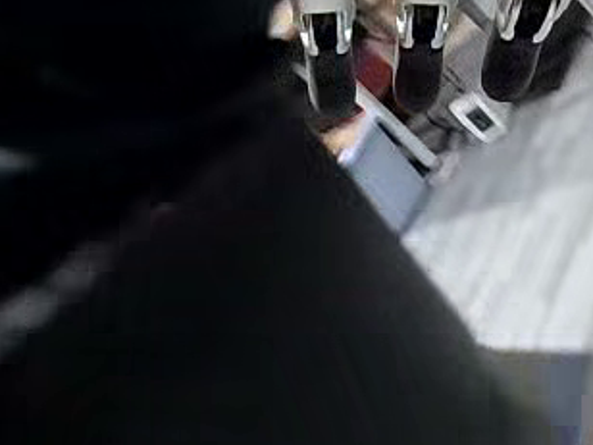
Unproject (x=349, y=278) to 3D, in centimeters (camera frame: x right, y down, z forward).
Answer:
(0.7, 0.7, 7.4)

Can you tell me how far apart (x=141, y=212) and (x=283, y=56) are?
21 millimetres

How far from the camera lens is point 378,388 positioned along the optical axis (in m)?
0.07

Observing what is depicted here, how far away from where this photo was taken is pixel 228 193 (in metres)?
0.06

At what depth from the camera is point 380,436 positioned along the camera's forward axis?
6.7 centimetres

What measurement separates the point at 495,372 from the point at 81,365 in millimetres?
59

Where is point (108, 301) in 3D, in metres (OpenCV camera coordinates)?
(-0.018, 0.007, 0.059)

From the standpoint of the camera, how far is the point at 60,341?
58mm

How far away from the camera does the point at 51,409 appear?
0.185 ft

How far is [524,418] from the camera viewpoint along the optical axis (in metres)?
0.09

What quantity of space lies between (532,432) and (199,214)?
0.06 m

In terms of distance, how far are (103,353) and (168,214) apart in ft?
0.05

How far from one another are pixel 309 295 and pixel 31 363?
0.089ft

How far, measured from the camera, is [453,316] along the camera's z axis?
0.08 metres

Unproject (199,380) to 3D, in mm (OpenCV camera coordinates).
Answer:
(-9, 15, 59)

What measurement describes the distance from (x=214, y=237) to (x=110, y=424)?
0.066ft

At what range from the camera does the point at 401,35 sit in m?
0.15

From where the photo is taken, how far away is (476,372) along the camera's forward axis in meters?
0.08
